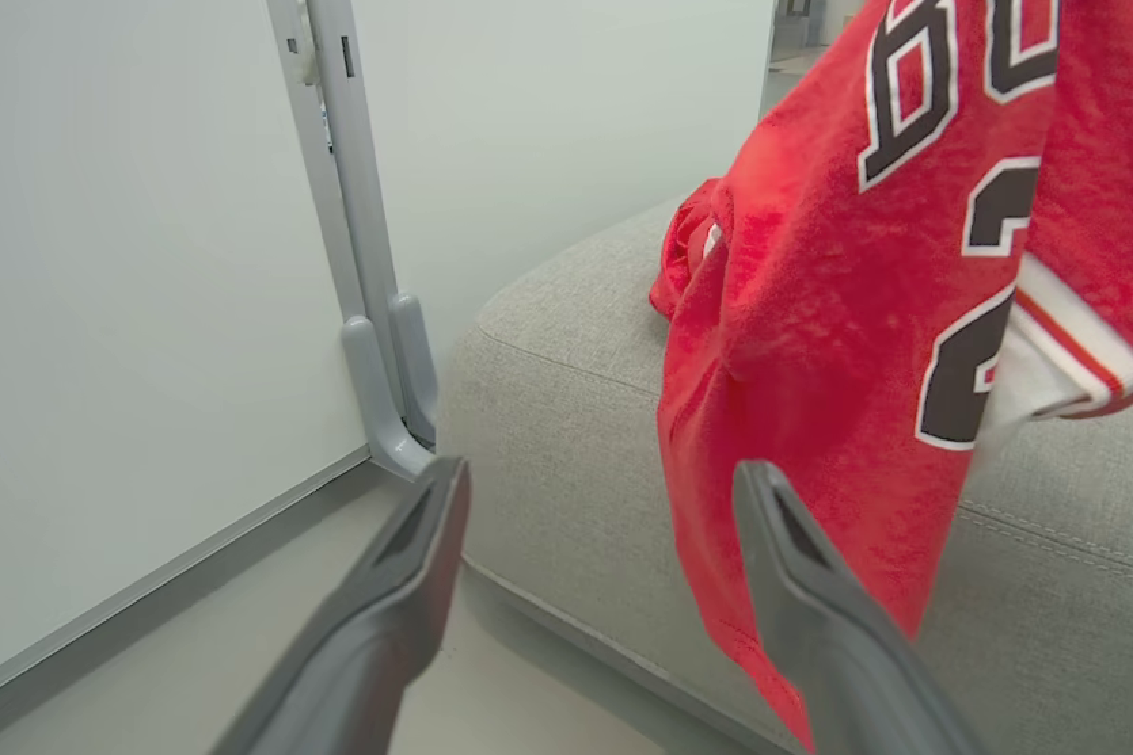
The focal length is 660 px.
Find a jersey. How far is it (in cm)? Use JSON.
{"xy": [841, 317], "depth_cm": 21.3}
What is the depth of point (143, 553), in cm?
60.7
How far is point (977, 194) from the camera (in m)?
0.18
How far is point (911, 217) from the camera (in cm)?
19.4
